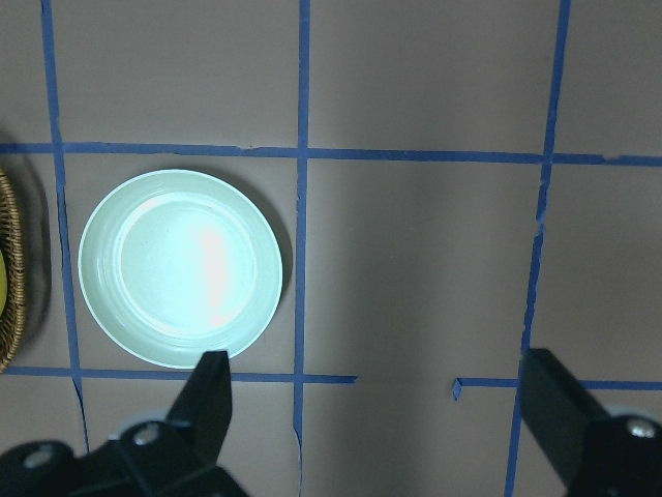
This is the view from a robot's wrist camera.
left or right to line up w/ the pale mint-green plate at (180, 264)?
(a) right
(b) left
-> (b) left
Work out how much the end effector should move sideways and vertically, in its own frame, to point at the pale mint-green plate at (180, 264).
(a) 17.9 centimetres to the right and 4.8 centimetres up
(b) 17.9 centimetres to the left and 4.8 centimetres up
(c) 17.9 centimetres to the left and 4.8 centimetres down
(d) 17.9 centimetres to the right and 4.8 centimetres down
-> (c) 17.9 centimetres to the left and 4.8 centimetres down
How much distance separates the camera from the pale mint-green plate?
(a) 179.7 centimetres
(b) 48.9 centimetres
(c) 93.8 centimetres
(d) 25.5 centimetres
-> (b) 48.9 centimetres
